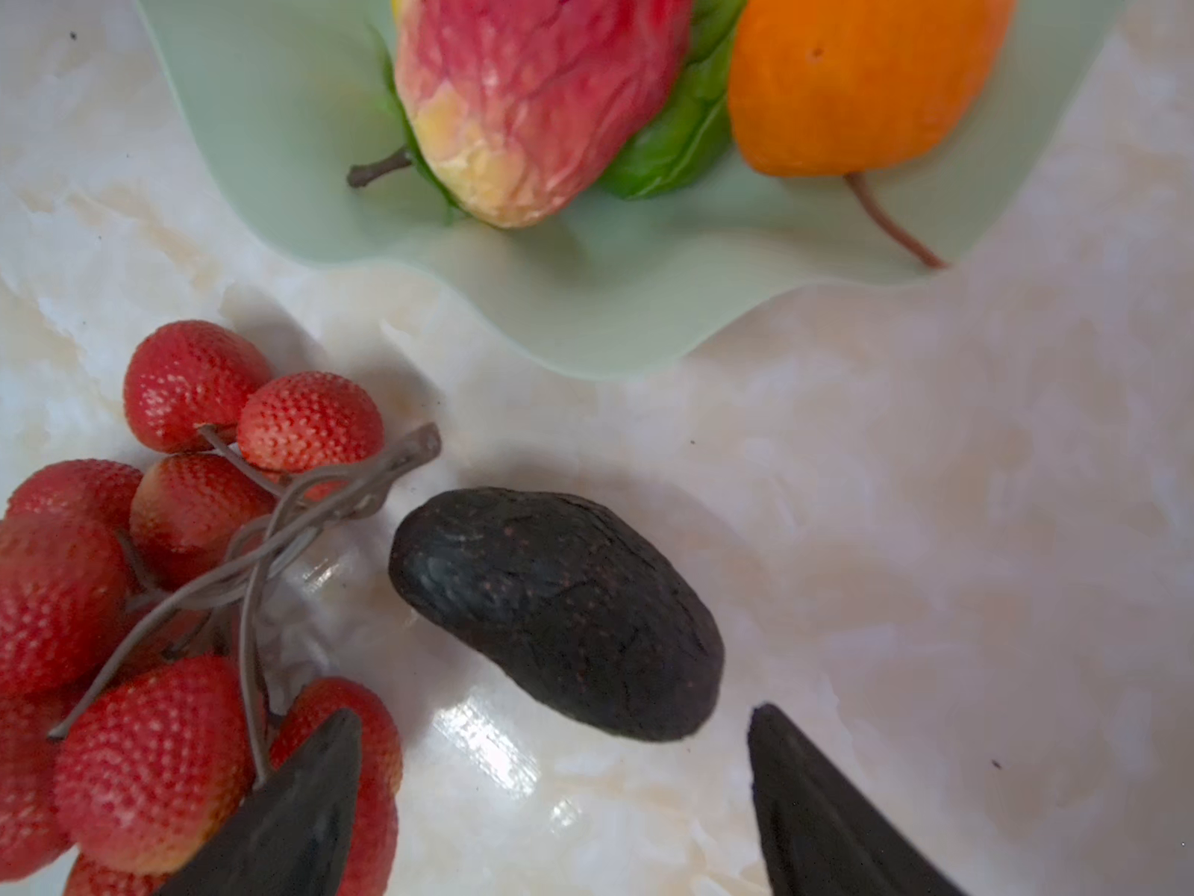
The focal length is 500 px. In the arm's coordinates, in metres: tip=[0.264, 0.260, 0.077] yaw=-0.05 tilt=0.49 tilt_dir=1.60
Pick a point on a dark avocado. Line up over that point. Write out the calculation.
Dark avocado: pixel (556, 614)
Where the gripper would land: (549, 678)
Offset right in the image: about 0.002 m
Offset up in the image: about 0.015 m
Image right, in the arm's axes = (cos(yaw), sin(yaw)) = (cos(-0.05), sin(-0.05)) = (0.999, -0.050)
Image up, in the arm's axes = (-sin(yaw), cos(yaw)) = (0.050, 0.999)
Move = offset right * image right + offset up * image up = 0.002 * (0.999, -0.050) + 0.015 * (0.050, 0.999) = (0.003, 0.015) m
Target = tip + move = (0.264, 0.260) + (0.003, 0.015) = (0.267, 0.275) m
Distance to move = sqrt(0.003^2 + 0.015^2) = 0.015 m
Lined up already (within 0.02 m)? 0.015 < 0.02, so yes
